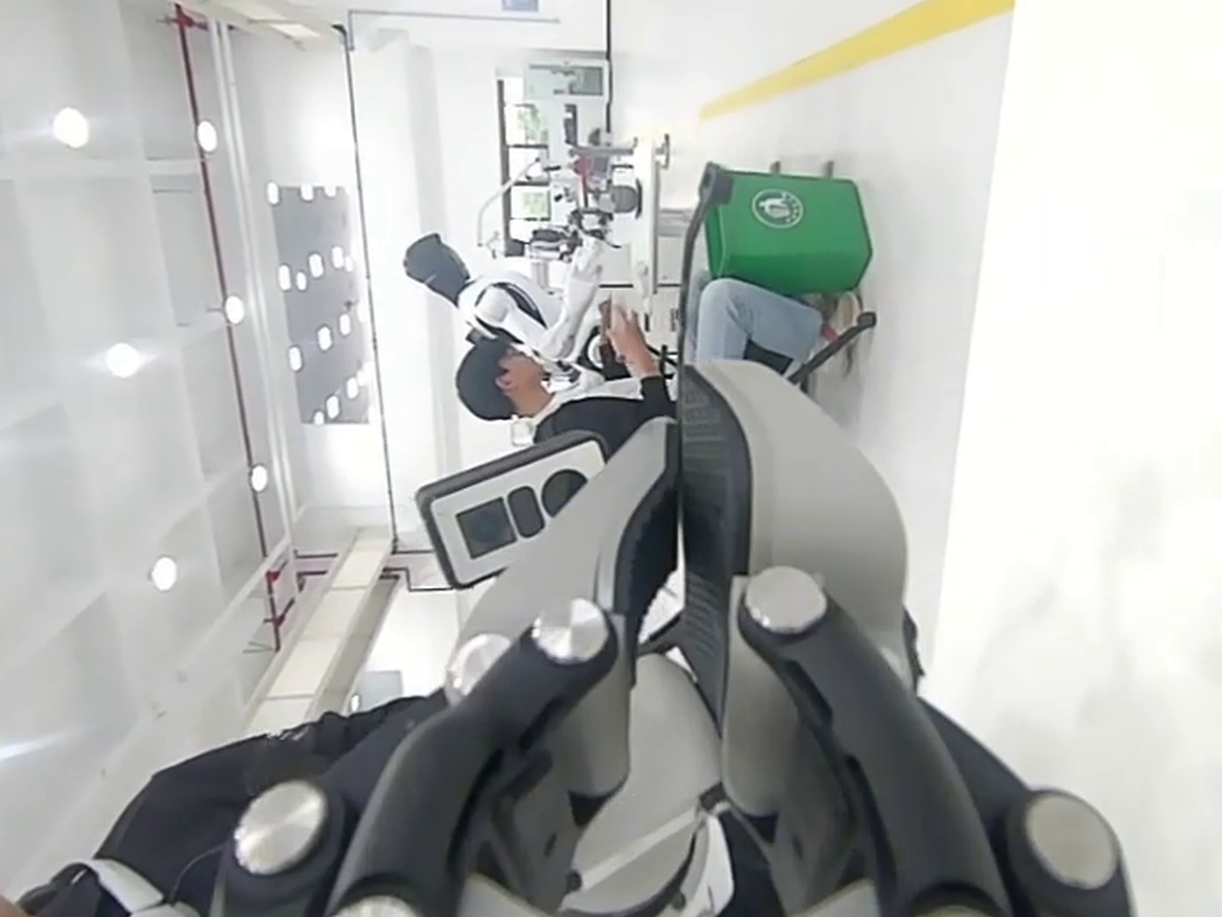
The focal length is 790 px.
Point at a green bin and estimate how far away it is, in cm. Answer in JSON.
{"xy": [797, 238], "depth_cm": 229.2}
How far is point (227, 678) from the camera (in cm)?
651.2
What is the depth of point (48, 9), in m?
5.12
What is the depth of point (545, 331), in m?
2.74
